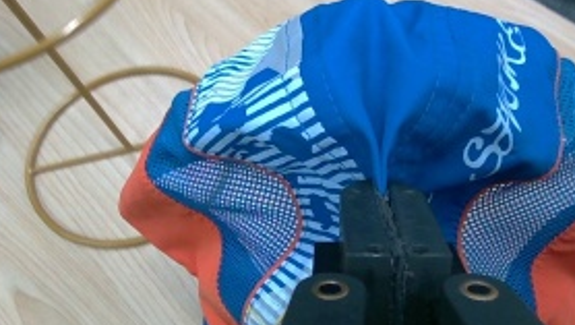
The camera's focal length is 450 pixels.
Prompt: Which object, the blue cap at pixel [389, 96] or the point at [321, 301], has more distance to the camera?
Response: the blue cap at pixel [389, 96]

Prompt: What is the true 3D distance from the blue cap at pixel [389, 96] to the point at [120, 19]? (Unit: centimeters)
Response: approximately 37.3 cm

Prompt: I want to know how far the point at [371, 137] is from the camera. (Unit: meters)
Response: approximately 0.118 m

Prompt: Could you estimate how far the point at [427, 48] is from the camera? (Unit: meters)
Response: approximately 0.136 m

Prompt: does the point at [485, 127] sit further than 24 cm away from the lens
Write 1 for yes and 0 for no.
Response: 0

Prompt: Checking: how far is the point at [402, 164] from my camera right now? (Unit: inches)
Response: approximately 5.0 in

